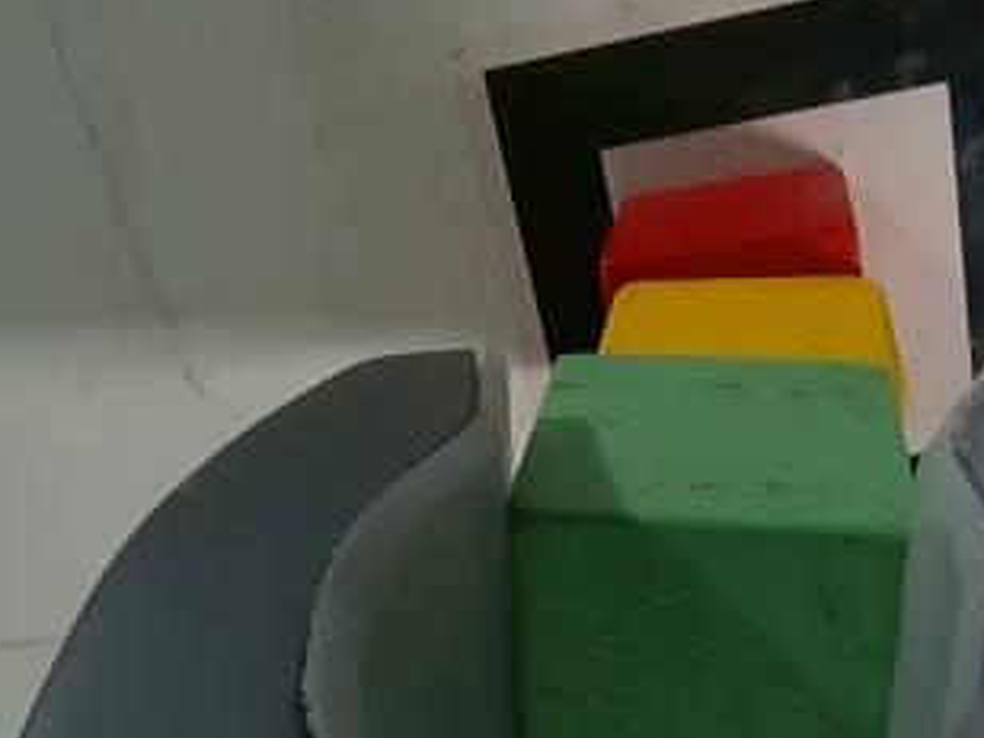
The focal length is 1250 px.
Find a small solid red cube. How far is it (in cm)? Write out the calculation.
Position in the image: (771, 225)
Edge pixels: (606, 249), (853, 217)
Size in pixels = √((853 − 606)² + (249 − 217)²) = 249 px
Real size ≈ 3.9 cm
Depth = focal length × real size / size in pixels = 1250 × 3.9 / 249 = 19.6 cm
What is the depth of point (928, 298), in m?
0.230
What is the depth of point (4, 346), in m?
0.271
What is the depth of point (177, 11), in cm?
23.1
